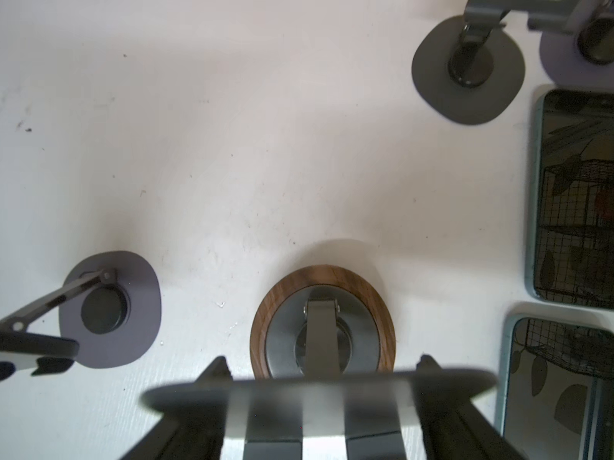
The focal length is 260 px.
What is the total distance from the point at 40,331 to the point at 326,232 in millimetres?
237

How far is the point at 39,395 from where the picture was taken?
0.215 metres

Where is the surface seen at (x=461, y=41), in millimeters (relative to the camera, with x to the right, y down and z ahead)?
(123, -140, 193)

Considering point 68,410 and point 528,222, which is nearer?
point 528,222

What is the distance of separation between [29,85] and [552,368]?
461 millimetres

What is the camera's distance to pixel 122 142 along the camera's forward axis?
0.734ft

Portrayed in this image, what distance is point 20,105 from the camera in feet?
0.779

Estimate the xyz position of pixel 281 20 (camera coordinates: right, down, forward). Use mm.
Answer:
(-21, -166, 216)

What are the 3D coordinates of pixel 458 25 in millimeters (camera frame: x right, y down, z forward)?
(123, -155, 197)

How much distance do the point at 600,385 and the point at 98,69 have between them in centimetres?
44.3

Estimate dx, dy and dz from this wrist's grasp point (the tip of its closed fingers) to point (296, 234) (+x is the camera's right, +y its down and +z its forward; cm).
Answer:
(-1.2, -4.5, 10.5)

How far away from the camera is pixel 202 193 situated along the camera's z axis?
0.212 meters

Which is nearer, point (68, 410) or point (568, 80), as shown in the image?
point (568, 80)

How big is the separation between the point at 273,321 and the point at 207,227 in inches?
3.51

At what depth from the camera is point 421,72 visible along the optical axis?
0.198 meters

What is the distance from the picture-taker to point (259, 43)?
216 millimetres

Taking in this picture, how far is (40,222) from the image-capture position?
0.226m

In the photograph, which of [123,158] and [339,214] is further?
[123,158]

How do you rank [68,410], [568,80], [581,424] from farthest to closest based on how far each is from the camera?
[68,410]
[568,80]
[581,424]

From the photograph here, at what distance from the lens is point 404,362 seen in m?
0.185

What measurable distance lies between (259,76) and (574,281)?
0.278m

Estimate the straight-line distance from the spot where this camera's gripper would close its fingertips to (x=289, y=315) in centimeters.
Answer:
7.8

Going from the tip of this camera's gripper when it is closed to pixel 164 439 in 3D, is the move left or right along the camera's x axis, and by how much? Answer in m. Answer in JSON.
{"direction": "left", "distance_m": 0.037}

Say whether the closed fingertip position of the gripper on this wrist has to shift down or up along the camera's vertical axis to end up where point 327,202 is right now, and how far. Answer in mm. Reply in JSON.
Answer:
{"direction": "up", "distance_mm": 68}

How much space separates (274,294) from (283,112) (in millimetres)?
134

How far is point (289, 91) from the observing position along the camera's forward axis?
0.210 metres

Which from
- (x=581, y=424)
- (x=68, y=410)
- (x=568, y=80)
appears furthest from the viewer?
(x=68, y=410)
